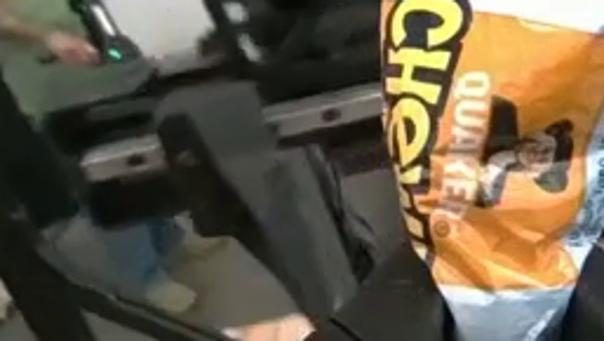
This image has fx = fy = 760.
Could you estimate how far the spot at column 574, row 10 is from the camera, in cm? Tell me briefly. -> Roughly 7.6 cm from the viewpoint.
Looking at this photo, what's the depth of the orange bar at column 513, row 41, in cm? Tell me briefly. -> Somewhere near 7.8 cm.
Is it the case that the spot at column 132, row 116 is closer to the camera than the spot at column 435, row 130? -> No
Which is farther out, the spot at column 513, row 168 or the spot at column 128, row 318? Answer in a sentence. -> The spot at column 128, row 318 is more distant.
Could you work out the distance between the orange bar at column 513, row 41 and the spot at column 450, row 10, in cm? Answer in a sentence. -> That's roughly 0.8 cm.
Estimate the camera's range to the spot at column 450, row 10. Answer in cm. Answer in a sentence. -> The camera is 8.1 cm from the spot at column 450, row 10.
